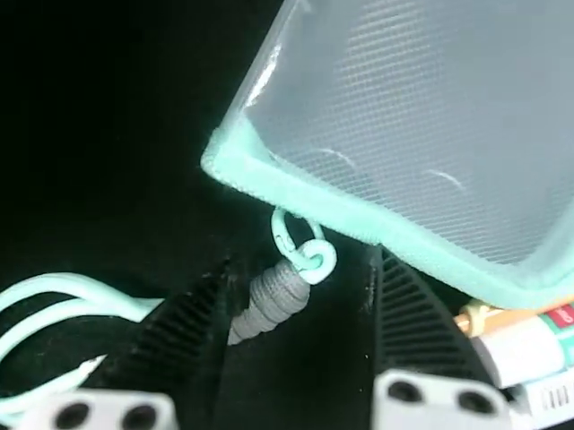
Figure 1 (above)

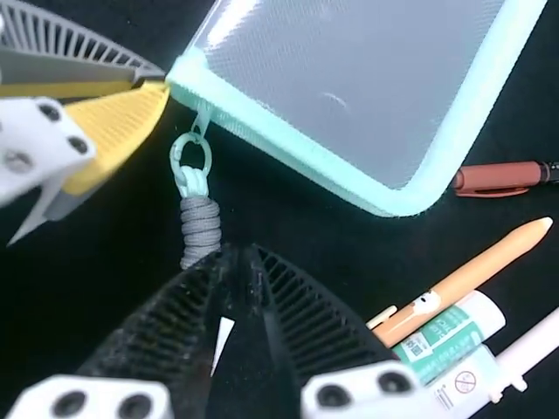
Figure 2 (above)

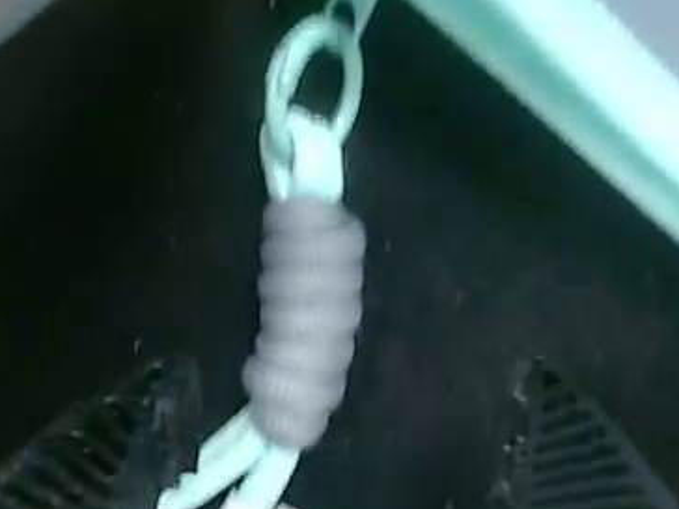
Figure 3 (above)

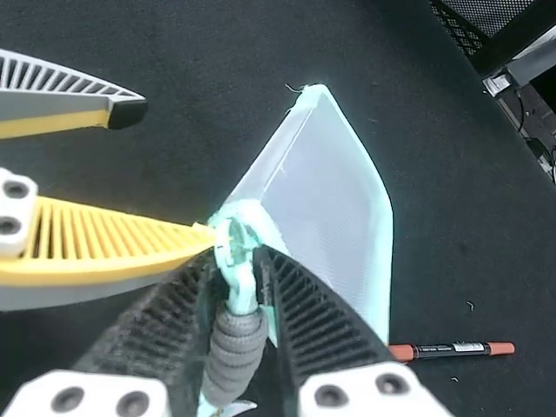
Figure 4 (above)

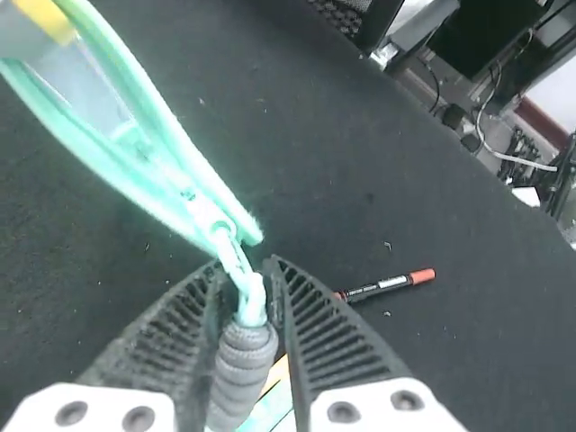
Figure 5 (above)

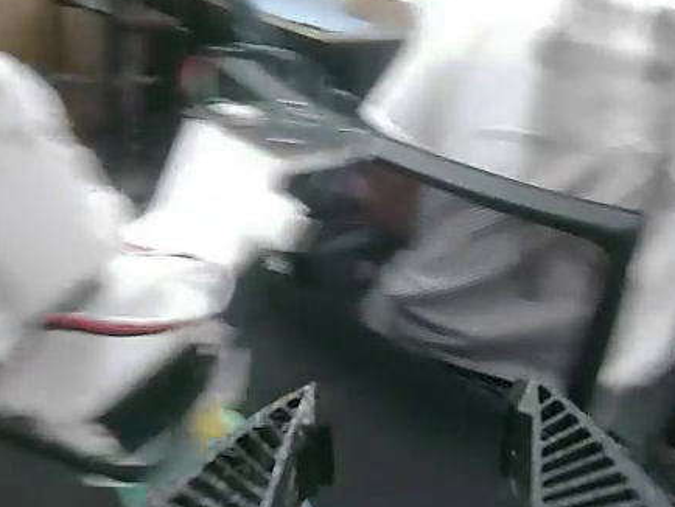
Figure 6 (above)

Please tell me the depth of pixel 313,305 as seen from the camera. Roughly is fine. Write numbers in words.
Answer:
six hundred forty-one millimetres
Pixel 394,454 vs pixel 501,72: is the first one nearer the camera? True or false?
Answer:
true
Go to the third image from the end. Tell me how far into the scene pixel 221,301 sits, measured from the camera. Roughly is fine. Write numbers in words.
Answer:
one hundred twenty-six millimetres
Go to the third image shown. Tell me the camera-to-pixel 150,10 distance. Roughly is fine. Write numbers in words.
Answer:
one hundred twenty-seven millimetres
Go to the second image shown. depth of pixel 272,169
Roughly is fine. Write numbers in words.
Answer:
one hundred eighty-three millimetres
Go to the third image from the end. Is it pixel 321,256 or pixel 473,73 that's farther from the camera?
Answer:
pixel 473,73
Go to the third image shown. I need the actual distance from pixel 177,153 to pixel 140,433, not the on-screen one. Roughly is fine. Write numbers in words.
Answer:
forty-seven millimetres
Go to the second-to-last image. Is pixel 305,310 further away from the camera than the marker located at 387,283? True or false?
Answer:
false
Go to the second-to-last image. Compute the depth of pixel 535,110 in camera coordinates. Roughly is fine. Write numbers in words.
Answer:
one thousand eight hundred nineteen millimetres
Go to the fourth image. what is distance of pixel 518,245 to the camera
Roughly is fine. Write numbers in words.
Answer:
three hundred seventy-four millimetres
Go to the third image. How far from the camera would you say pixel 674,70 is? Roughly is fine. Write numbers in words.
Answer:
one hundred forty millimetres
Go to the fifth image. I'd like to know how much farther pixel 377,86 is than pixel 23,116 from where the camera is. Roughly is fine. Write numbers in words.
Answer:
one hundred twenty-four millimetres
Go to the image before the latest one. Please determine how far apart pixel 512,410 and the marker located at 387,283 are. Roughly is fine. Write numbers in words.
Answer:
one hundred forty-nine millimetres
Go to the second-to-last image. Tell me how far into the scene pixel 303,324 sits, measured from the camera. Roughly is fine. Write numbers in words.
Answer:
ninety-eight millimetres
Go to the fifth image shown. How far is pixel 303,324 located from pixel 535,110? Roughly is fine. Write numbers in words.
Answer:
two thousand one hundred four millimetres
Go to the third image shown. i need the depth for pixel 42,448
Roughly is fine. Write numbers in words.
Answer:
ninety-six millimetres
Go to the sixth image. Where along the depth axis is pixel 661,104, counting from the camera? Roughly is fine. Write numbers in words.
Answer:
five hundred eighty-nine millimetres
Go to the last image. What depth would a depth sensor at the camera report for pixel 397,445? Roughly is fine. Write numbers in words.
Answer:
four hundred ninety-seven millimetres
